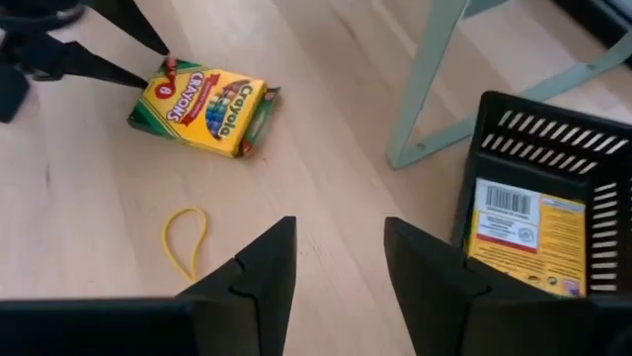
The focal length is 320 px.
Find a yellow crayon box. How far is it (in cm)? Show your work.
Pixel: (200, 102)
Endpoints: (145, 89), (262, 123)
Span in pixels = sqrt((262 - 145)^2 + (123 - 89)^2) = 122 px
Actual span ≈ 10.7 cm
Distance = focal length * actual span / span in pixels = 320 * 10.7 / 122 = 28.1 cm
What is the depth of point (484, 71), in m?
0.281
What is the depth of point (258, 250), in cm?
7.7
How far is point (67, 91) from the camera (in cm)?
29.5
